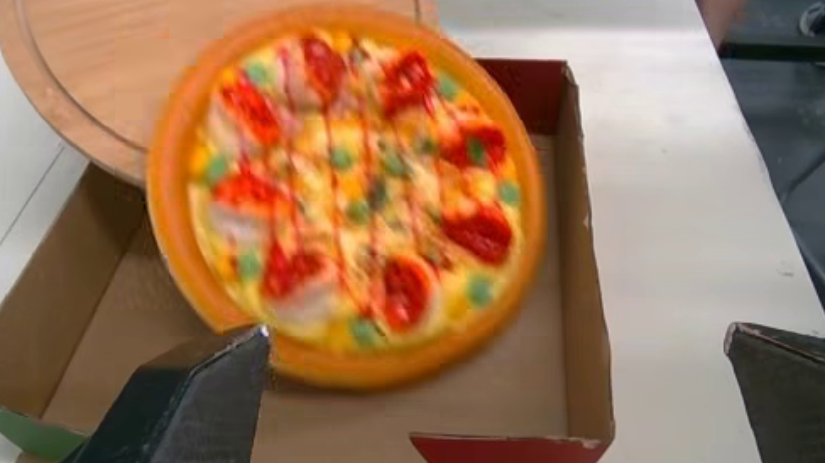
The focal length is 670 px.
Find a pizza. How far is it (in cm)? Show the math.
Location: (362, 185)
Edge pixels: (188, 217), (536, 167)
Span in the image = √((536 - 188)² + (217 - 167)²) = 352 px
Real span ≈ 14.5 cm
Depth = focal length · real span / span in the image = 670 · 14.5 / 352 = 27.6 cm
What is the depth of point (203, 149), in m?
0.262
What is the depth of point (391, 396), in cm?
26.2
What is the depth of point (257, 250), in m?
0.256
